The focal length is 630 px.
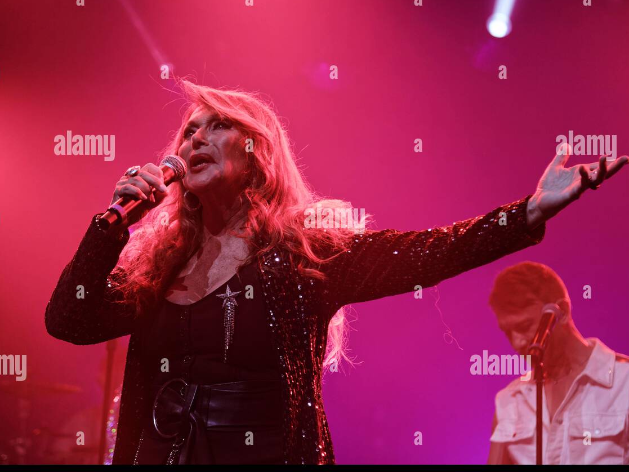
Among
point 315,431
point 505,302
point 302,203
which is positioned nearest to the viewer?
point 315,431

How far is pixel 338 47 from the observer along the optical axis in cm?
234

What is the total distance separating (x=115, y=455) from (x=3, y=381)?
4.40 feet

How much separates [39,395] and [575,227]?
7.07 feet

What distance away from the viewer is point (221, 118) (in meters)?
1.73

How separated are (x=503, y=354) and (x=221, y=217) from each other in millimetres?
1075

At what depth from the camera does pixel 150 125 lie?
2.36 meters

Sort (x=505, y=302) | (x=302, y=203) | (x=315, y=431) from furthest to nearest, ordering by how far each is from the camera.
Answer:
(x=505, y=302)
(x=302, y=203)
(x=315, y=431)

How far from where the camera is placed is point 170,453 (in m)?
1.42

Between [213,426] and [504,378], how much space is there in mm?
1125

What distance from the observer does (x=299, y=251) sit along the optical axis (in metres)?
1.55

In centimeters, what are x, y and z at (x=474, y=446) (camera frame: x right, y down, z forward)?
(55, 72, 211)

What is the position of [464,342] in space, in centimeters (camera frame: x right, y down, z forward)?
(51, 36, 212)

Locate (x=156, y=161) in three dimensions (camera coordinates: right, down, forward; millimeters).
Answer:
(-574, -270, 2309)

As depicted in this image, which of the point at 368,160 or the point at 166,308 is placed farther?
the point at 368,160

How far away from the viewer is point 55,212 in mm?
2427

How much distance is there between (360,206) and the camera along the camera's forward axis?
87.4 inches

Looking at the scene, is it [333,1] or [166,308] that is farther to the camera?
[333,1]

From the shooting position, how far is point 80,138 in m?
2.38

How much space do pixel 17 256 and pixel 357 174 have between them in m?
1.36

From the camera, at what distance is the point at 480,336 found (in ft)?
6.98

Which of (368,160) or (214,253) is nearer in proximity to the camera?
(214,253)

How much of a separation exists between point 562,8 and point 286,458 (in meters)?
1.85
